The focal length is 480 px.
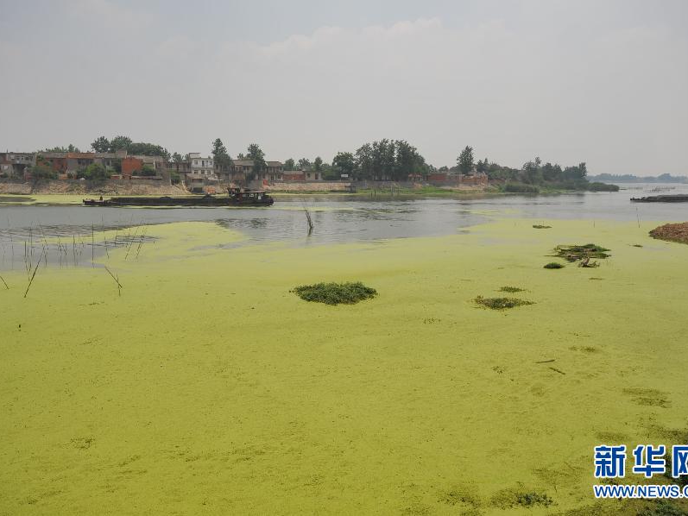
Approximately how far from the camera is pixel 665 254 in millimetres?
18723

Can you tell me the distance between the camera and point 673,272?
577 inches

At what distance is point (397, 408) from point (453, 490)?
155 cm

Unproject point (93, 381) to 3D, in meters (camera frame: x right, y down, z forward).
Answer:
(-3.40, 1.68, 6.44)

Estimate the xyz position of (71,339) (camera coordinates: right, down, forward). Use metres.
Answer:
(-4.68, 1.40, 8.14)

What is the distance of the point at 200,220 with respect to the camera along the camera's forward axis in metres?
39.0

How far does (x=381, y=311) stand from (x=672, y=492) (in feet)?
20.6

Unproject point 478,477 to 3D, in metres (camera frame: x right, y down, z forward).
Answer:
(1.26, 2.05, 4.45)

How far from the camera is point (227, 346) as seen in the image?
25.8 ft

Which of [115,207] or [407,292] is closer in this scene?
[407,292]

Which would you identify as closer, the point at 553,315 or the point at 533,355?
the point at 533,355

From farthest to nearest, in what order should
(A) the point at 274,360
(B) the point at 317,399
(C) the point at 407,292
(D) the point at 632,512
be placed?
(C) the point at 407,292
(A) the point at 274,360
(B) the point at 317,399
(D) the point at 632,512

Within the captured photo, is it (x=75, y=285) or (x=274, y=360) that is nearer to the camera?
(x=274, y=360)

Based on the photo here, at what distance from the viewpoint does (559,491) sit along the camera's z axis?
4.28 m

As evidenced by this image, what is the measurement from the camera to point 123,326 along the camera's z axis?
889 cm

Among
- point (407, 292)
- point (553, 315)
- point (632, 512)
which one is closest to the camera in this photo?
point (632, 512)

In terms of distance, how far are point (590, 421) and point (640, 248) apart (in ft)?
59.3

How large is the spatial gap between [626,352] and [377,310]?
458 centimetres

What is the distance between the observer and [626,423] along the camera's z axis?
17.8 ft

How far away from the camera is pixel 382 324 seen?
9193 mm

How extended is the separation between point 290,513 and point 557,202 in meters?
83.8

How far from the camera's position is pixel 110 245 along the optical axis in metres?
22.1

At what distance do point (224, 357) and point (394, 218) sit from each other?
1441 inches
